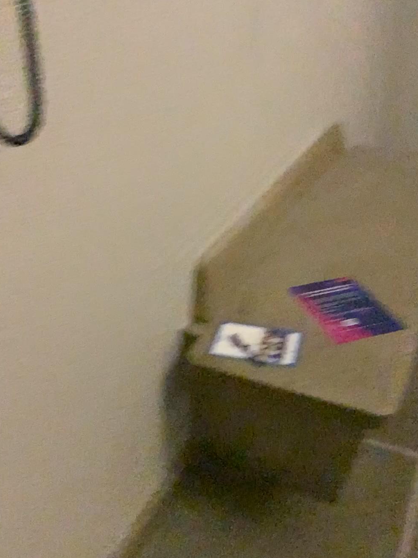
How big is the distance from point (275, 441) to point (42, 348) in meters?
0.83

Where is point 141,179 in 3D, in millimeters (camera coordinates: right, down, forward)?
(-131, -193, 1324)

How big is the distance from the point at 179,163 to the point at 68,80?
452mm

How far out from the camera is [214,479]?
183 cm

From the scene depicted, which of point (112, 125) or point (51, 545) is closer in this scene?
point (112, 125)

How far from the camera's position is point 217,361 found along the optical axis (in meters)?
1.55

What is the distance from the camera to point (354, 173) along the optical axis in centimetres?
259

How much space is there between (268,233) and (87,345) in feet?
2.92

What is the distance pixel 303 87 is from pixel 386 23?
1.34m

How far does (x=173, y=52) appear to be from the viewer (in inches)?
52.4

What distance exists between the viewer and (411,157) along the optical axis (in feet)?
8.92

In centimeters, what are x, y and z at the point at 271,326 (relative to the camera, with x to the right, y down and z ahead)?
(16, 12, 167)

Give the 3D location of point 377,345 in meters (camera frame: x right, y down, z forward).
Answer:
(0.40, 0.16, 1.59)

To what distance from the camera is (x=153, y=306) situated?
1505 millimetres

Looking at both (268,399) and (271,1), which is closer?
(268,399)

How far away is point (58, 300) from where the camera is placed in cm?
115

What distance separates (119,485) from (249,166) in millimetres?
907

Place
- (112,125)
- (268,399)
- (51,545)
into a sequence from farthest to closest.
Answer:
(268,399) → (51,545) → (112,125)

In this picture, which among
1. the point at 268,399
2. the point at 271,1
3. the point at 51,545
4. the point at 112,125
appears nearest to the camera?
the point at 112,125

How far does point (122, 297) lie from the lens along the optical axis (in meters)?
1.36

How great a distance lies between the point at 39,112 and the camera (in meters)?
0.97

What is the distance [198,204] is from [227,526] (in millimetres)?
809
